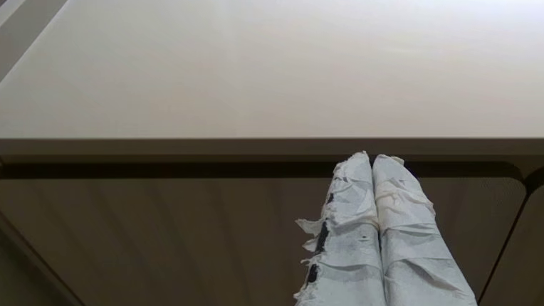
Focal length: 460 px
**Along the viewing direction, how far away is the ribbed beige cabinet door at (161,280) in centimetres?**
28.9

**How far does the camera sit from the spot at (80,257) in centimetres?**
28.1

**Measure the straight-line distance from the spot at (532,102) to the ribbed beige cabinet door at (161,280). Use centimetres.**
23.0

**Say which is nearer to the lens: the spot at (128,293) or the spot at (527,162).**
spot at (527,162)

**Which is closer: the spot at (48,211), the spot at (532,102)?**
spot at (532,102)

**How far away does the spot at (63,30) sit from the point where this was shot in centimetres?**
28.5

**what depth is the spot at (171,265) at
Use centimetres.**
27.6

